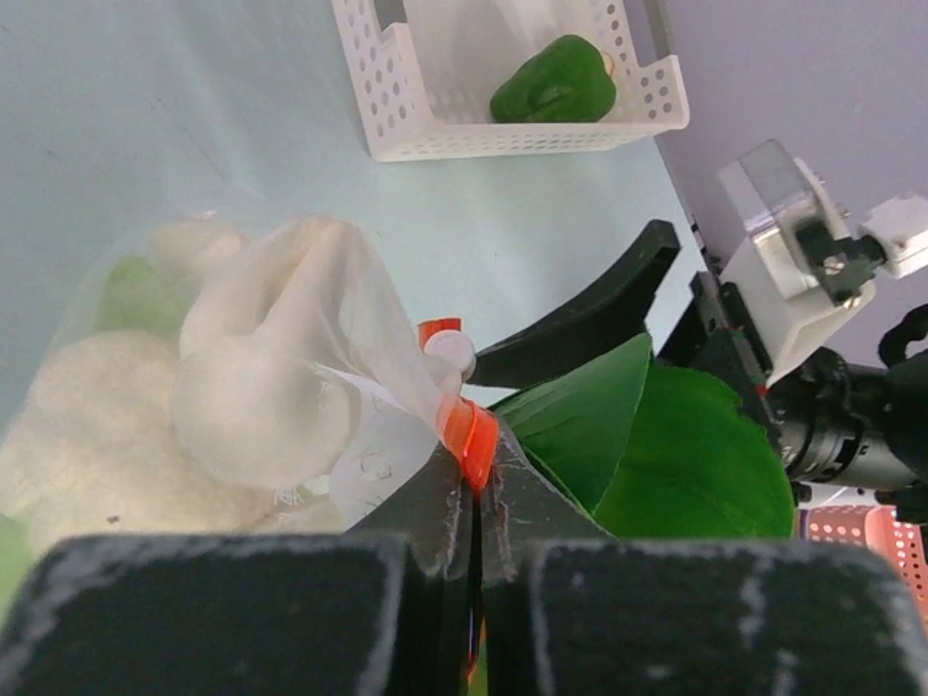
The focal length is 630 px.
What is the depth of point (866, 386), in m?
0.254
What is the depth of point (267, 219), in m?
0.380
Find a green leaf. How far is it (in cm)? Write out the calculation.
Pixel: (142, 305)
Edge pixels: (103, 292), (181, 300)
Apparent size = sqrt((181 - 103)^2 + (300 - 292)^2) = 78 px
True size ≈ 3.8 cm
Depth = focal length * true size / apparent size = 630 * 3.8 / 78 = 30.7 cm
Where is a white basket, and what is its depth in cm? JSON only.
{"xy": [421, 105], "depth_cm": 36.2}
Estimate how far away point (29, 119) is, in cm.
30.7
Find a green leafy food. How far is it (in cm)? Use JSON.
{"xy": [2, 558], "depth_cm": 28.0}
